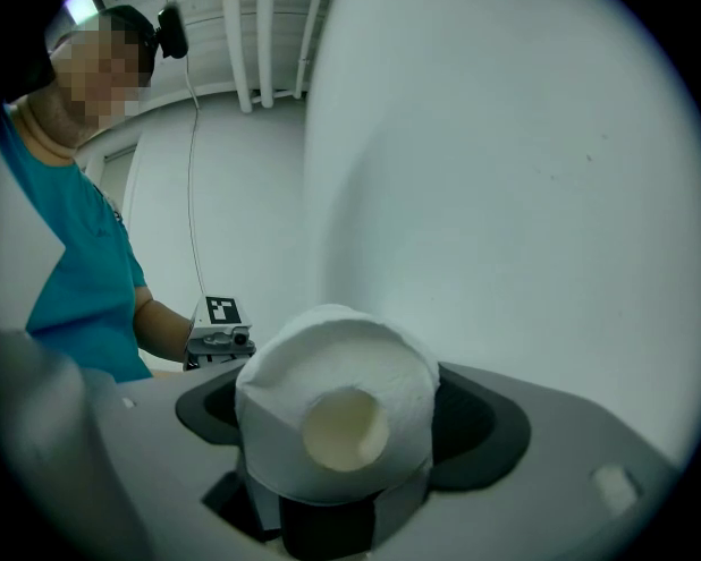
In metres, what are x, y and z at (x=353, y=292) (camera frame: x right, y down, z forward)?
(0.004, 0.018, 0.241)

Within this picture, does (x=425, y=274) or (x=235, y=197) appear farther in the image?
(x=235, y=197)

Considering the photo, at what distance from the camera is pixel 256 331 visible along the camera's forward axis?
104.3 centimetres

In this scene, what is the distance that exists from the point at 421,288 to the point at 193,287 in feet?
4.44

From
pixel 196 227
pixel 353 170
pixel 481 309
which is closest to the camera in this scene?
pixel 481 309

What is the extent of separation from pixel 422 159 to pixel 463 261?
70mm

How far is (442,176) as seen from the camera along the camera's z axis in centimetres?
8.0

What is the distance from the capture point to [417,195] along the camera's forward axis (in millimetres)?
102

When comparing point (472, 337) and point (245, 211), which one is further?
point (245, 211)

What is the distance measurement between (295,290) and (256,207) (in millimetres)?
622

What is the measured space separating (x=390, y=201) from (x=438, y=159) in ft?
0.18

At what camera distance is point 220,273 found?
38.16 inches

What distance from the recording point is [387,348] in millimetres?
75

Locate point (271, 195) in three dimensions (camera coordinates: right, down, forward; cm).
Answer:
(-53.9, -58.3, 104.5)

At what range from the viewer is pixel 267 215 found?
104.5 centimetres

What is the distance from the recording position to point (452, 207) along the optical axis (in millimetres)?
79

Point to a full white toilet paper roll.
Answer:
[340, 417]

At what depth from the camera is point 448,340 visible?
0.09 m
